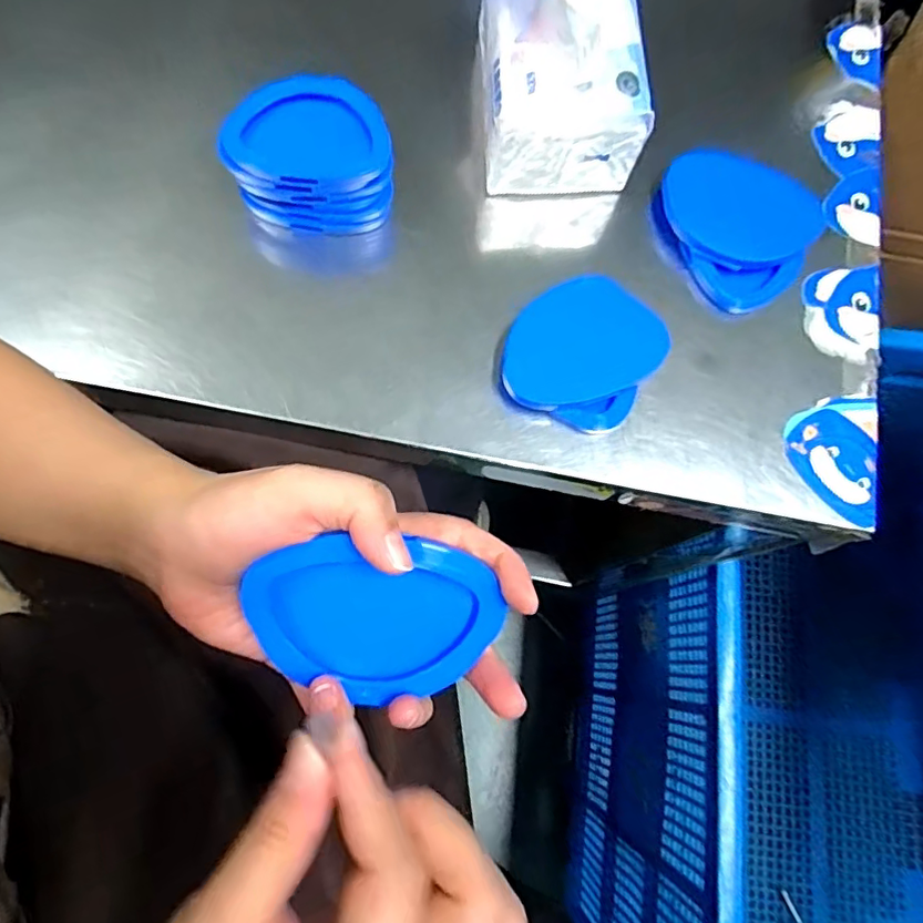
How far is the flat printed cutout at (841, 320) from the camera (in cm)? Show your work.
Edges: (848, 267), (848, 362)
Real span ≈ 5.8 cm
Span in pixels = 362 − 267 = 95 px
Focal length ≈ 630 px
Depth = focal length × real span ÷ span in pixels = 630 × 5.8 ÷ 95 = 38.5 cm
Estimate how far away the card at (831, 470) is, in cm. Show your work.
Edges: (860, 397), (860, 528)
Real span ≈ 7.6 cm
Span in pixels = 528 − 397 = 131 px
Depth = focal length × real span ÷ span in pixels = 630 × 7.6 ÷ 131 = 36.5 cm
